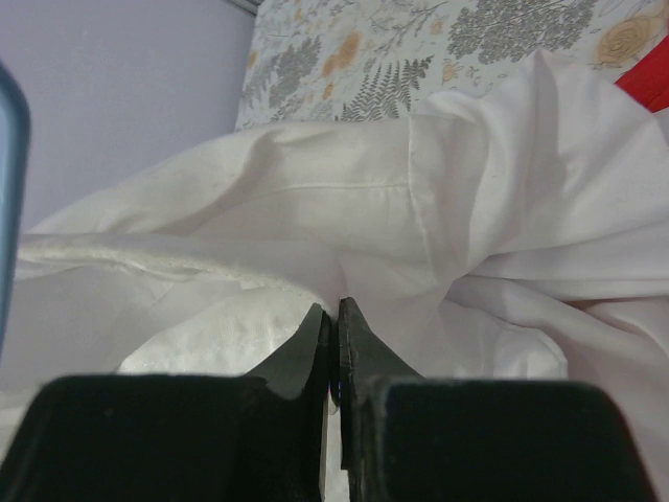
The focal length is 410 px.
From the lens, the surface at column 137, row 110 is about 29.9 inches away.
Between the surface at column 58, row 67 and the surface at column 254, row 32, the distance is 14.2 inches.
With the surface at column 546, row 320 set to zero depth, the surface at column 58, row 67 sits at 18.1 inches.
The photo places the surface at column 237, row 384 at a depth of 1.4 inches.
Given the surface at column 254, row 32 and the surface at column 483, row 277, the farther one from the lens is the surface at column 254, row 32.
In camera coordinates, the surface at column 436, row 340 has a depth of 9.9 inches.
